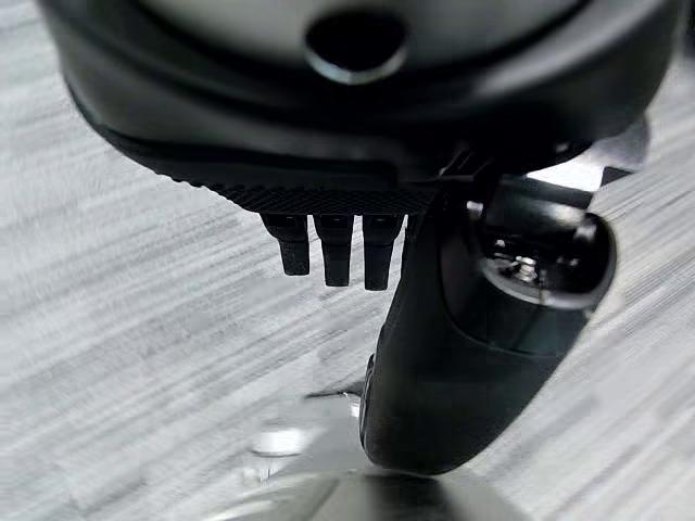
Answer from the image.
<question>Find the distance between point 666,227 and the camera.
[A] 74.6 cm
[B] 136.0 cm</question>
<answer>A</answer>
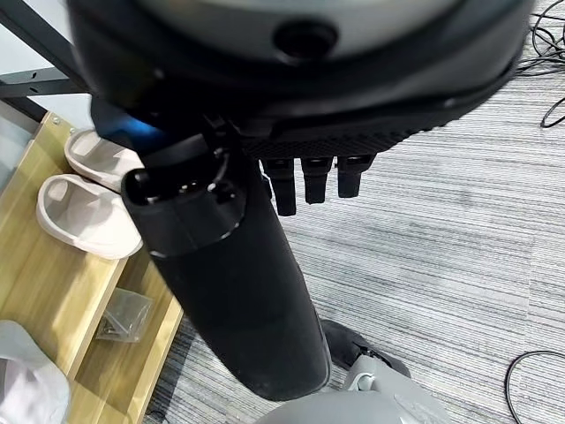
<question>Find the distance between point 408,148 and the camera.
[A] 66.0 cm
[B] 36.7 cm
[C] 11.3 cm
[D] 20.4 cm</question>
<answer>A</answer>
